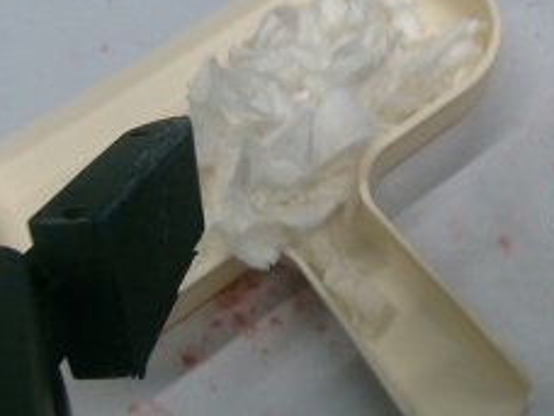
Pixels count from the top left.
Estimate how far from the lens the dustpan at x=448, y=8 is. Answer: 17.0 cm
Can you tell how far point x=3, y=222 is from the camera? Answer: 19.2 cm
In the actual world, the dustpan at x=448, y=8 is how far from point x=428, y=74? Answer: 4.2 cm
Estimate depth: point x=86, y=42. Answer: 22.3 cm
